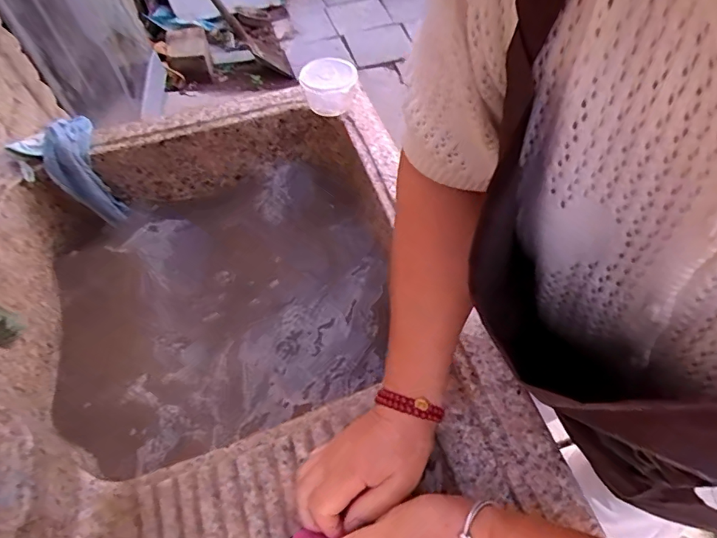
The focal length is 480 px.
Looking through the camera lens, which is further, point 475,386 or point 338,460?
point 475,386

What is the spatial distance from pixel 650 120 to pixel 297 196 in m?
0.603

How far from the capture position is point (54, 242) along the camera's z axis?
71.4cm

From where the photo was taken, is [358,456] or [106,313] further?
[106,313]

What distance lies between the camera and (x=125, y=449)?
0.532 m

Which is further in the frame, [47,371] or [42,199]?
[42,199]

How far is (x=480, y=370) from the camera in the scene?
44.4cm

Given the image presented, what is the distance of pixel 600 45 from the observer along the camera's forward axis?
170mm

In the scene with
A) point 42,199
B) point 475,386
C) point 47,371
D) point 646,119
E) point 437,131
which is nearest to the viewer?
point 646,119

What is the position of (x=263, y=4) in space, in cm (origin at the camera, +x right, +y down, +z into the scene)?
(-41.5, -115.6, 215.2)

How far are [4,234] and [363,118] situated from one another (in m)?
0.482

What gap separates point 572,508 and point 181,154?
2.089 ft

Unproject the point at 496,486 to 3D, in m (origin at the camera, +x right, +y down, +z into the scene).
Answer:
(0.117, 0.184, 0.398)

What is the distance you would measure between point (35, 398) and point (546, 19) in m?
0.634

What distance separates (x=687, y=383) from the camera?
20.7 centimetres

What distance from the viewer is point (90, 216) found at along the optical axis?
74.8 centimetres

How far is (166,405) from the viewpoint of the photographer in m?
0.559

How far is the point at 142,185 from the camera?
0.705m

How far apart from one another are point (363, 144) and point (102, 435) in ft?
1.541

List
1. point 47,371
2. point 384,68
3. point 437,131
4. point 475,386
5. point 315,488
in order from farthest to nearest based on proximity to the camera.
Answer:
point 384,68 → point 47,371 → point 475,386 → point 315,488 → point 437,131

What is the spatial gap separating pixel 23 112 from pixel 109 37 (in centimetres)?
82.1

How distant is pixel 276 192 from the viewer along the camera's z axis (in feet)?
2.448

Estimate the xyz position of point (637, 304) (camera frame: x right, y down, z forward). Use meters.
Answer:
(0.123, 0.016, 0.209)
